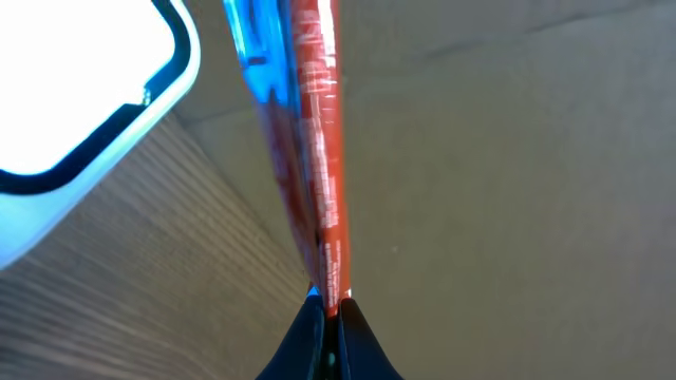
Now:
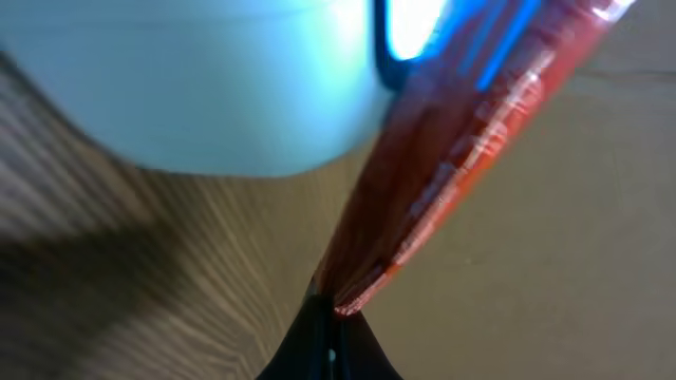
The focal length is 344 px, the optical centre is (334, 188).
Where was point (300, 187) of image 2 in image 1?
[171, 251]
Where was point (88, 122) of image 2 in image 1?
out of view
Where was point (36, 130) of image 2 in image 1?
out of view
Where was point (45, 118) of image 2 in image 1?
out of view
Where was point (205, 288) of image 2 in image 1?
[70, 362]
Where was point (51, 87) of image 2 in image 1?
out of view
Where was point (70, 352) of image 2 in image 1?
out of view
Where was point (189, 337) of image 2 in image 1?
out of view
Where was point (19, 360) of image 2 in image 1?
out of view
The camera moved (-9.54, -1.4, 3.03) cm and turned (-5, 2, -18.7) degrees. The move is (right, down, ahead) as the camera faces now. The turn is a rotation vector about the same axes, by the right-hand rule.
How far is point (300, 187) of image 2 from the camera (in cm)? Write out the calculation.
Match in image 1: (171, 251)
Lens distortion: small
Corrected for the turn = (171, 251) rotated by (5, -2, 18.7) degrees = (150, 164)
Shift in x = 150 - 300 = -150 px
Pixels from centre = 150 - 334 = -184 px
Depth = (focal length * move right - pixels from centre * move ahead) / shift = (344 * (-9.54) - (-184) * 3.03) / (-150) = (-3281.76 - (-557.52)) / (-150) = -2724.24 / (-150) = 18.2 cm
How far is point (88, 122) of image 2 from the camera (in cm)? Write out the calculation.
Match in image 1: out of view, so can't triangulate
Depth: about 7.2 cm
